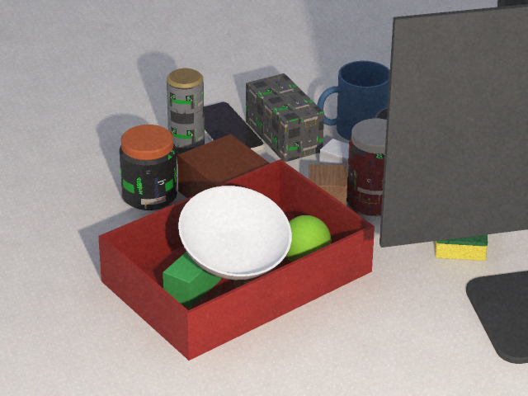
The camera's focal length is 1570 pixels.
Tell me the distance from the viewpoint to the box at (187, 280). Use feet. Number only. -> 6.6
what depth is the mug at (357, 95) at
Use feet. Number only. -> 7.6
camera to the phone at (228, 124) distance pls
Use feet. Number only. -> 7.8
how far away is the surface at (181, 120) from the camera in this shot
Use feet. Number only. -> 7.4
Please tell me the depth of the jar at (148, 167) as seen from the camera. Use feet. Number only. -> 7.1
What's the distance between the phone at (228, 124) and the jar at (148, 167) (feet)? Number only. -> 0.8
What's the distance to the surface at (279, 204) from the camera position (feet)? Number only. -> 7.3
